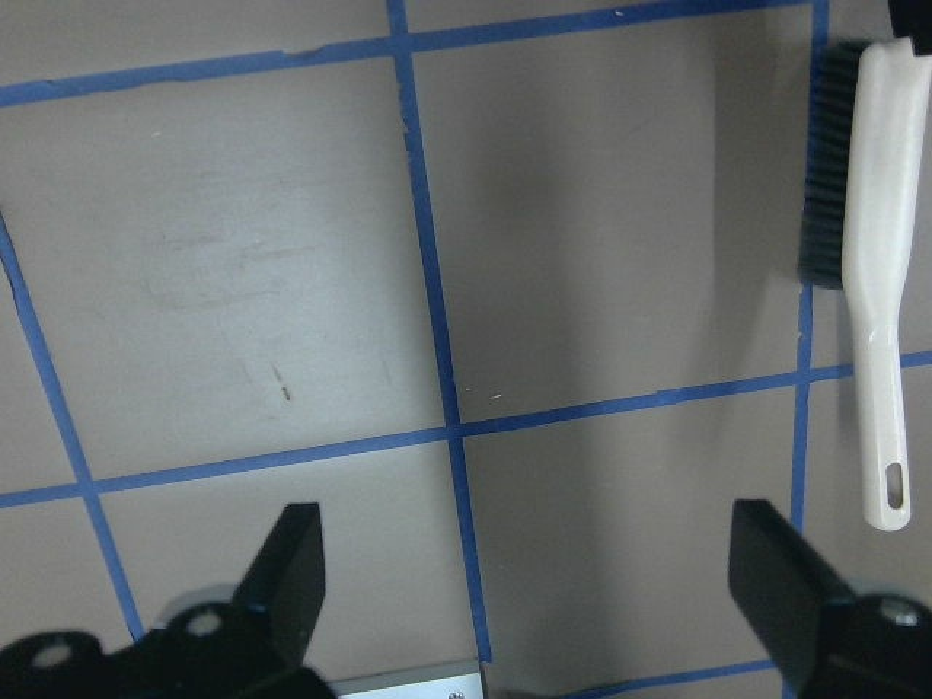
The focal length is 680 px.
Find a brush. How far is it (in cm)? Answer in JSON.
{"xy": [871, 91], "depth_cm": 35.7}
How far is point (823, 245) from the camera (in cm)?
42.3
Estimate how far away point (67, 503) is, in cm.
44.0
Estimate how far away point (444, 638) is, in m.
0.50
